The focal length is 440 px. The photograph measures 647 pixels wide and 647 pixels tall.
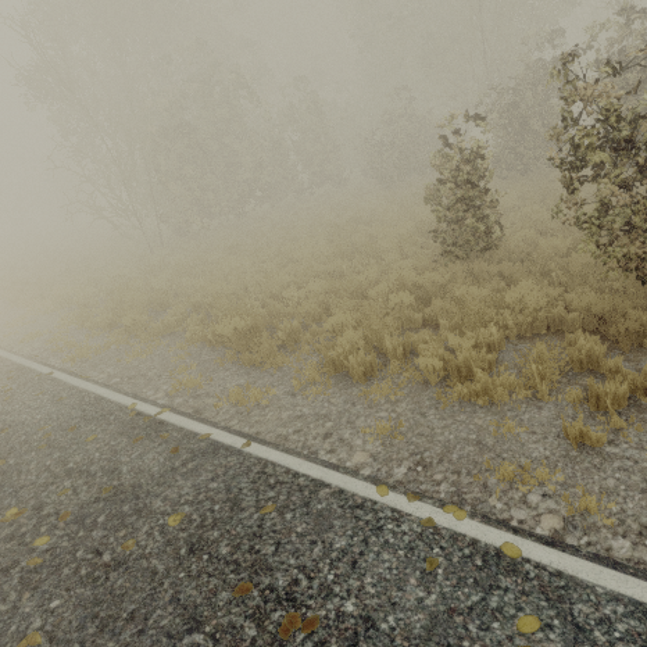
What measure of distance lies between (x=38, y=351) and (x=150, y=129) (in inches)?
436

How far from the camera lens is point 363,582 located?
332 centimetres

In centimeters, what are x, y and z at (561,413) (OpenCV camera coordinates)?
(264, 99, 468)

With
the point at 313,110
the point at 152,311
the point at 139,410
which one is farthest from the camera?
the point at 313,110

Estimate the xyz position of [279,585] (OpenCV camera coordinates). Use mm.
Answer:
(-318, 2002, 3482)

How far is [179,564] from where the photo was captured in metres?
3.92

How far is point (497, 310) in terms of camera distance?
7186 millimetres

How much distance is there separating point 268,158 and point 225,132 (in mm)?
2838

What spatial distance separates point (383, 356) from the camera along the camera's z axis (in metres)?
6.87

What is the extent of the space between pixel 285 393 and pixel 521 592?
4.17m

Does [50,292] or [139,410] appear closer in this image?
[139,410]

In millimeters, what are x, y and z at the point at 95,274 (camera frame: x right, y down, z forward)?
(-8040, -1771, 16782)

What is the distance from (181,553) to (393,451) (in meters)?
2.22

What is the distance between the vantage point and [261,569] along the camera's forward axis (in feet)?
12.0

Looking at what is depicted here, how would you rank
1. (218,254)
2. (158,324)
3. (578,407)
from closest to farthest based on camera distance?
(578,407)
(158,324)
(218,254)

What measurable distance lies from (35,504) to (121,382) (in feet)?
10.6

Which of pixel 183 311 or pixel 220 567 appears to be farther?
pixel 183 311

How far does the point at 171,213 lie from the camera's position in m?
19.6

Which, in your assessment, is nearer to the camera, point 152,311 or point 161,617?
point 161,617

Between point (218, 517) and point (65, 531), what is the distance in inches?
62.3

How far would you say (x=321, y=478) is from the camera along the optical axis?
14.8ft

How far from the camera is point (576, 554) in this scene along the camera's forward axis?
3.11 m

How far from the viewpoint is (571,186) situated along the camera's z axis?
5.25 m
